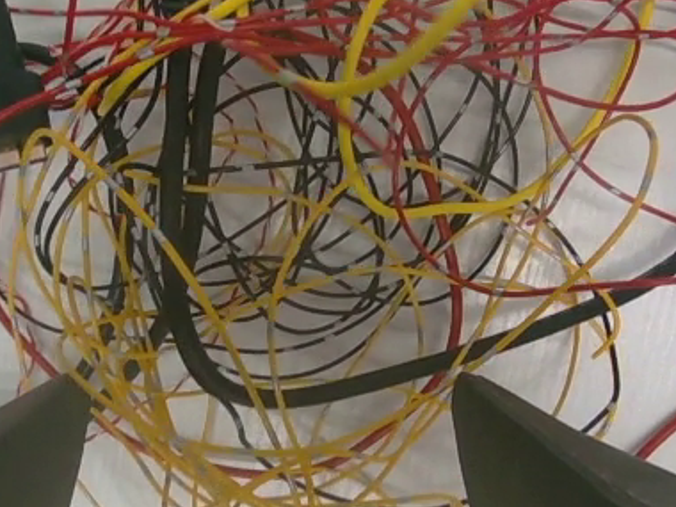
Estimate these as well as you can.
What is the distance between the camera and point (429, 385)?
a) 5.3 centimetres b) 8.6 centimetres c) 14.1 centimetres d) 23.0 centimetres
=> d)
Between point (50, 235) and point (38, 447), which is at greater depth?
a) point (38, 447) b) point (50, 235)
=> b)
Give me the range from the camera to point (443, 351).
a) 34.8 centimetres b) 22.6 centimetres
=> b)
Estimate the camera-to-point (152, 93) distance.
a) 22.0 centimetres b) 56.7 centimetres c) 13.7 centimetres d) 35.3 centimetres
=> a)
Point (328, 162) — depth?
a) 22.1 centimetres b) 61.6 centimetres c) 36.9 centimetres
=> a)
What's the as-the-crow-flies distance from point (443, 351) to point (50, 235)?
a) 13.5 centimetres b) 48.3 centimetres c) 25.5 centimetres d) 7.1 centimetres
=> a)
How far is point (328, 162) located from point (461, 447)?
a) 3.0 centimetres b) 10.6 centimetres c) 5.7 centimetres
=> b)
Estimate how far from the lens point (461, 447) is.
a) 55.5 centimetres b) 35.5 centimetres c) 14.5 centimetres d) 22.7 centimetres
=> c)
